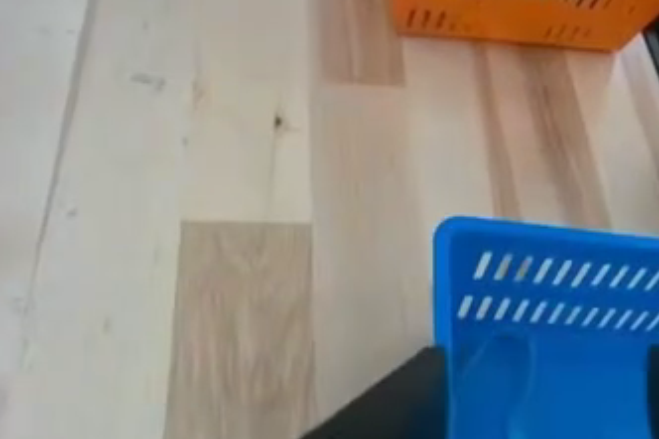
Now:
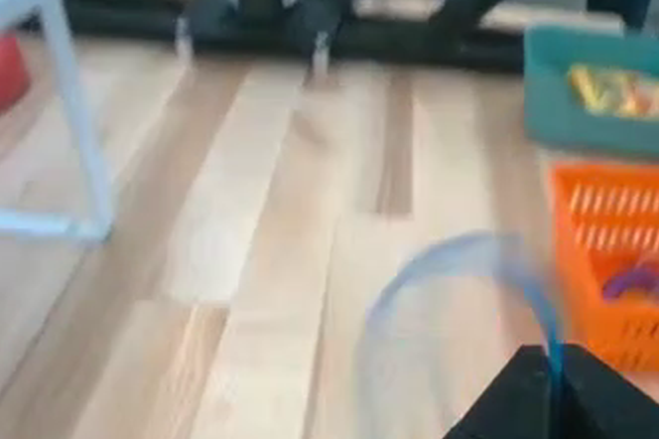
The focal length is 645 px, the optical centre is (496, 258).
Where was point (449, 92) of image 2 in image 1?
out of view
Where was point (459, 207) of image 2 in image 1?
out of view
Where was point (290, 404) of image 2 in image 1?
[60, 34]
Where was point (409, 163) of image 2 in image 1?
out of view
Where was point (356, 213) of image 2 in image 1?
out of view
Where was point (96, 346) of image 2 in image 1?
out of view
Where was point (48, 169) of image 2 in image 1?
out of view
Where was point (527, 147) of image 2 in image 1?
out of view
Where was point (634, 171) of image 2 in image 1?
out of view
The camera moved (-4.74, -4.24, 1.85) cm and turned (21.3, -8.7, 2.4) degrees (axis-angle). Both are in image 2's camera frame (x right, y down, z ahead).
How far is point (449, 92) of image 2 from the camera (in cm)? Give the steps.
Match in image 1: out of view, so can't triangulate
Estimated depth ≈ 53.4 cm
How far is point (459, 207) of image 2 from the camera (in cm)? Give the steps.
Match in image 1: out of view, so can't triangulate
Estimated depth ≈ 41.1 cm
